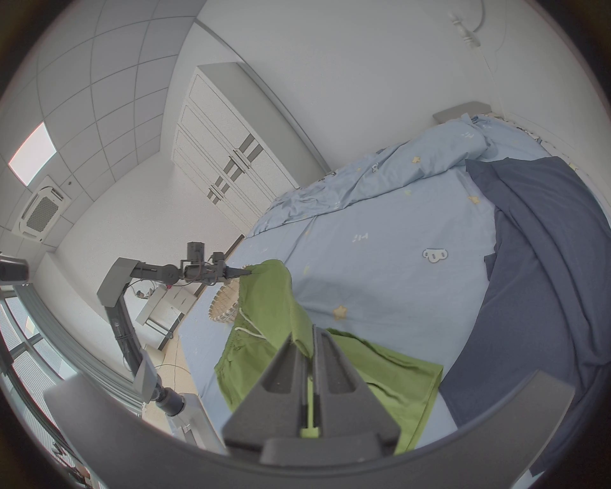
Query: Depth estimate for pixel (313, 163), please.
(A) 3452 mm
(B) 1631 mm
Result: (B)
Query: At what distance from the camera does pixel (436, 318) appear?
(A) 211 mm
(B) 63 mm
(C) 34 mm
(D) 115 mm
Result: (A)
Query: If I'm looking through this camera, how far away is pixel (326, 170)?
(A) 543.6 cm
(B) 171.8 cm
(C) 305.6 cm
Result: (B)
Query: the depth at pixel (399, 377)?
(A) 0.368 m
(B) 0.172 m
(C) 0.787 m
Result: (B)
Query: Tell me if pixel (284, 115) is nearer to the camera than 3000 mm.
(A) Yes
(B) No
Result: (A)
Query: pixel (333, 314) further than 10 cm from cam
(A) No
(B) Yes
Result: (B)
